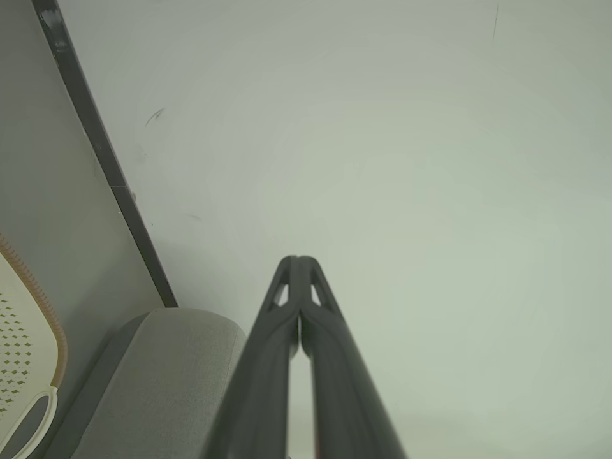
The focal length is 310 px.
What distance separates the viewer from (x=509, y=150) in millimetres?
735

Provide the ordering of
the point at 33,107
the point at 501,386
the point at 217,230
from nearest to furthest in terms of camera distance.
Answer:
1. the point at 33,107
2. the point at 217,230
3. the point at 501,386

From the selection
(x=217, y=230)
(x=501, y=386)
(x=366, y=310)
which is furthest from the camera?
(x=501, y=386)

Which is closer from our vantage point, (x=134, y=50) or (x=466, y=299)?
(x=134, y=50)

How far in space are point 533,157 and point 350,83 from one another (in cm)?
47.5

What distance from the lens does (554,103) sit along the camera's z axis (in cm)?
67.4

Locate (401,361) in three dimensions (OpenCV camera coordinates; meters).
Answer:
(0.356, 0.495, 1.187)

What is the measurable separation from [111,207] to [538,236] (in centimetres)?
116.4

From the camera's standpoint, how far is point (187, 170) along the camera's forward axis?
0.784 m

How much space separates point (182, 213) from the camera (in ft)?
2.797

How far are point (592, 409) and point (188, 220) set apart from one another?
6.031 feet

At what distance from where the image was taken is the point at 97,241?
770 mm

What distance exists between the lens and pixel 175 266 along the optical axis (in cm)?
95.7

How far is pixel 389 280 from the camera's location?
97.0 cm

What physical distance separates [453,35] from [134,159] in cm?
76.9

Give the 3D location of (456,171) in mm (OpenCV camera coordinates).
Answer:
(368, -143, 769)

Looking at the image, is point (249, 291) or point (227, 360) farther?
point (249, 291)

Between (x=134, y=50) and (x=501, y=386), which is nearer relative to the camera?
(x=134, y=50)

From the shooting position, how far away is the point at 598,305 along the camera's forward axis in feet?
3.276

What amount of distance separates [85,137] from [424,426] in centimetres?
169.9

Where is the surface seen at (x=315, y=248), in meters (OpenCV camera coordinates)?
(0.027, 0.056, 0.902)

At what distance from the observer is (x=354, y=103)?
69.3 cm

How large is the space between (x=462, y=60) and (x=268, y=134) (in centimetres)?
44.1
